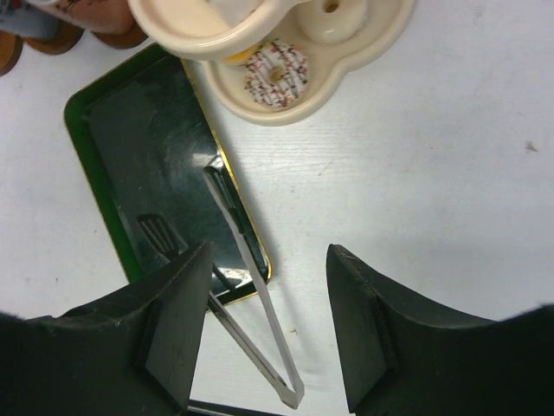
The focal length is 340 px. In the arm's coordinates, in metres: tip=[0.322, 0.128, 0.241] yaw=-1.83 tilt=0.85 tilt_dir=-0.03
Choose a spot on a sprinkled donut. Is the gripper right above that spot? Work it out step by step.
Sprinkled donut: pixel (275, 76)
Going straight down, the gripper lands at: (325, 214)
Gap right in the image ≈ -0.049 m
Gap up in the image ≈ 0.144 m
Image right, in the arm's axes = (cos(yaw), sin(yaw)) = (cos(-1.83), sin(-1.83)) = (-0.256, -0.967)
Image up, in the arm's axes = (-sin(yaw), cos(yaw)) = (0.967, -0.256)
Move = gap right × image right + gap up × image up = -0.049 × (-0.256, -0.967) + 0.144 × (0.967, -0.256) = (0.152, 0.011) m
Goal = tip + move = (0.322, 0.128) + (0.152, 0.011) = (0.474, 0.139) m
Length of the move = √(0.152² + 0.011²) = 0.152 m
Lined up (within 0.02 m)? 0.152 ≥ 0.02, so no
